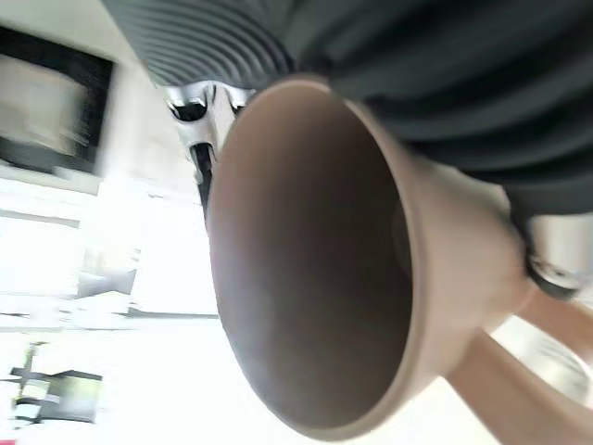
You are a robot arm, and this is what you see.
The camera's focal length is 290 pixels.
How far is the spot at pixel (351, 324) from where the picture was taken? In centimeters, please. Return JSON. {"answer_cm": 14.5}
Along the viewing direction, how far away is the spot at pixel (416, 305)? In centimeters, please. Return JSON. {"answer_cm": 6.5}
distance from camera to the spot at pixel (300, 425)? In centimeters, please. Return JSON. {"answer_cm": 9.8}
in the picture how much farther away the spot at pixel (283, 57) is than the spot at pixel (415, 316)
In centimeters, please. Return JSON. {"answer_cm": 2.8}
